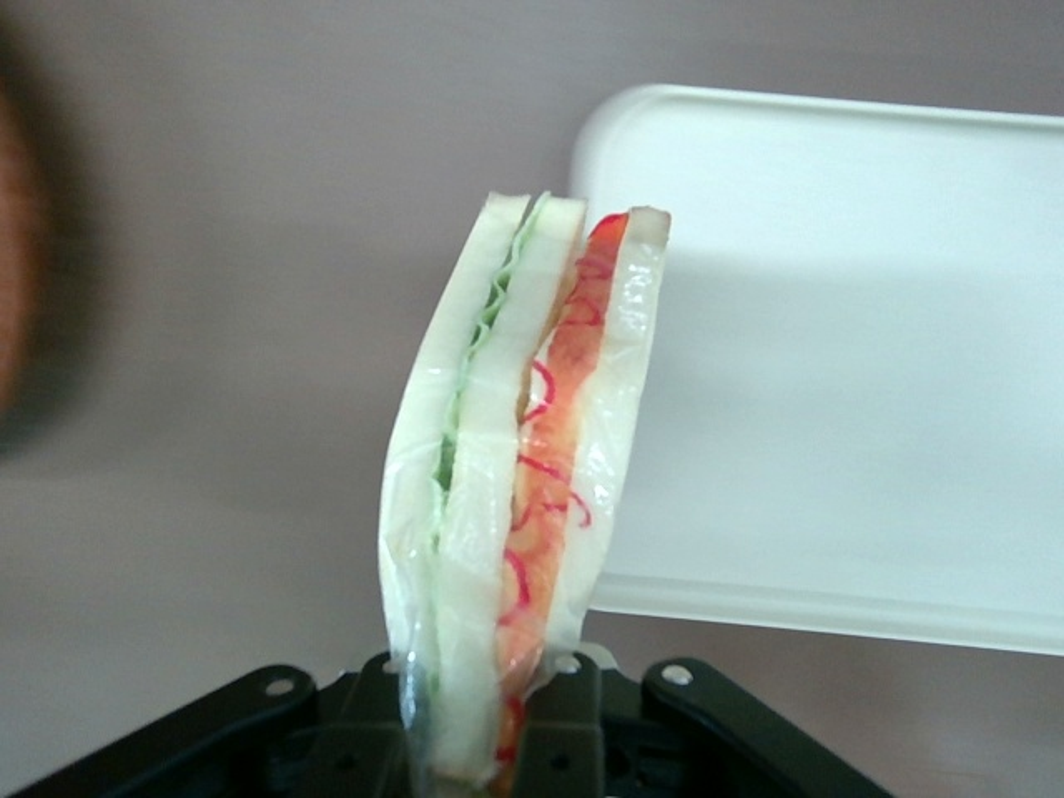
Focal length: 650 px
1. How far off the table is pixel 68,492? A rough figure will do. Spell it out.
Zero centimetres
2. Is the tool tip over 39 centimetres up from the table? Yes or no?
No
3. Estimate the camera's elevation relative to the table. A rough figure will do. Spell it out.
Thirty centimetres
